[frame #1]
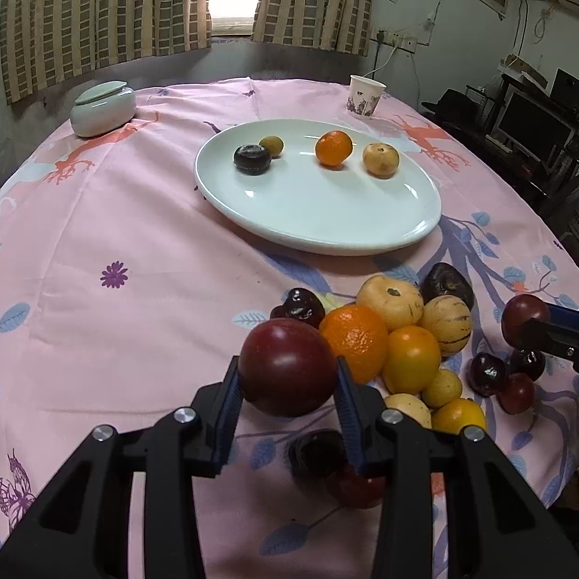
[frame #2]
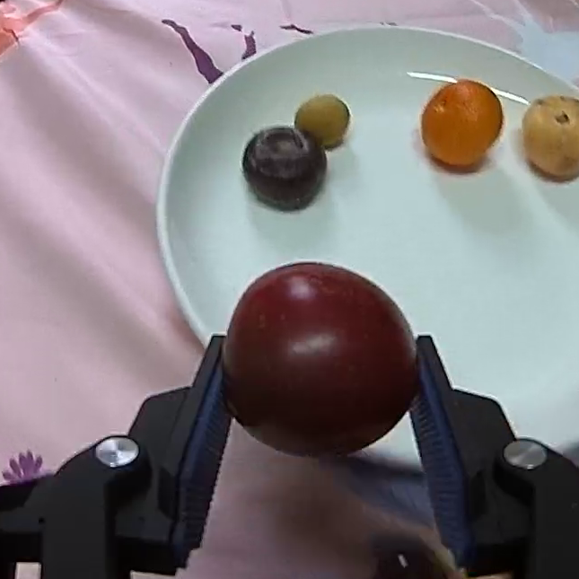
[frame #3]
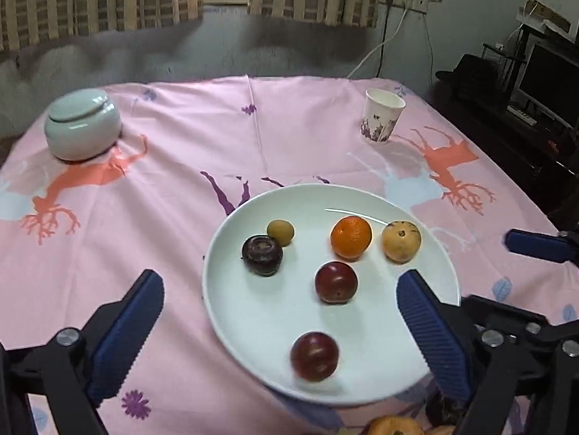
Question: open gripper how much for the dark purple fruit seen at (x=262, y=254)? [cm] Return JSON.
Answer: {"result_cm": 4.1}

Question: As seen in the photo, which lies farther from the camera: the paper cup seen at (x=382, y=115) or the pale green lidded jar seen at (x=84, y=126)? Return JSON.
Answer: {"result": "paper cup"}

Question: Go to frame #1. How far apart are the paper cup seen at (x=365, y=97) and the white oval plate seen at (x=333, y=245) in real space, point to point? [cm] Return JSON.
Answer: {"result_cm": 42.9}

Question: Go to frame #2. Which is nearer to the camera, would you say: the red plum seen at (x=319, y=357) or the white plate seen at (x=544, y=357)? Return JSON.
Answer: {"result": "red plum"}

